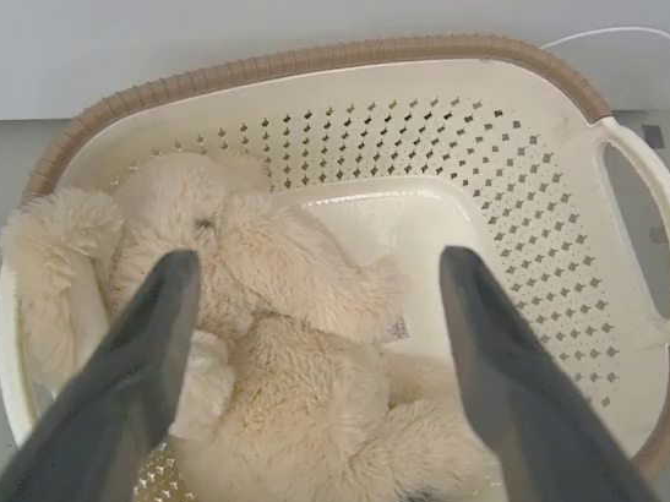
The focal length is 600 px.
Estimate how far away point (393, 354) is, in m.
0.403
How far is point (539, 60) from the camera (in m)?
0.314
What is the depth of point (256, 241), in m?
0.284
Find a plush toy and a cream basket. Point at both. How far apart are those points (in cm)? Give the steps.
Plush toy: at (321, 418), depth ≈ 28.8 cm
Cream basket: at (435, 138), depth ≈ 39.8 cm
Offset in the image plane ≈ 16.9 cm
Depth offset = 39.8 − 28.8 = 11.0 cm
Straight-line distance = √(offset in the image plane² + depth offset²) = √(16.9² + 11.0²) = 20.2 cm
